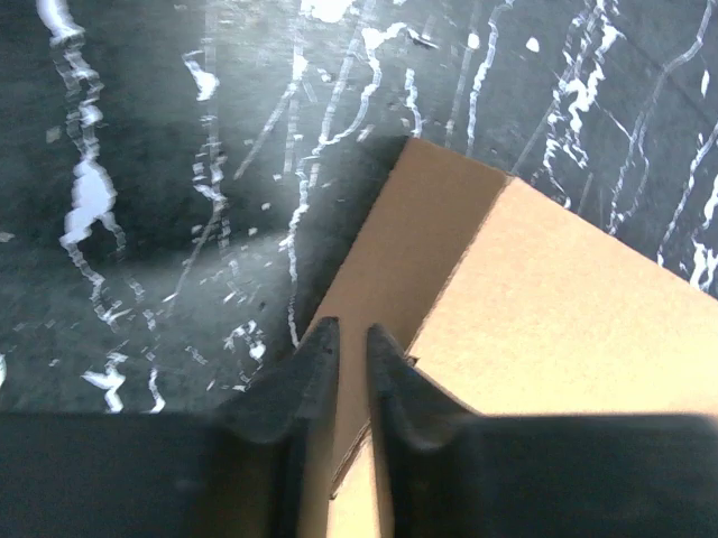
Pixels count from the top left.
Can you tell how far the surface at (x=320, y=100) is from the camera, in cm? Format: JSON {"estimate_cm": 16.6}
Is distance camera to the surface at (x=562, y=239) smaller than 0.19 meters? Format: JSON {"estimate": true}
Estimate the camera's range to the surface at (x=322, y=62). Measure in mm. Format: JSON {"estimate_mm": 160}
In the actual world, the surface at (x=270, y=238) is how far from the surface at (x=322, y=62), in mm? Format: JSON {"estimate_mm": 64}
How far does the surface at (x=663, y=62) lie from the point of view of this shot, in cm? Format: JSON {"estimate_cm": 21.0}
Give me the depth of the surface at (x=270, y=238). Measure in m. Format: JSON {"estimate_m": 0.181}
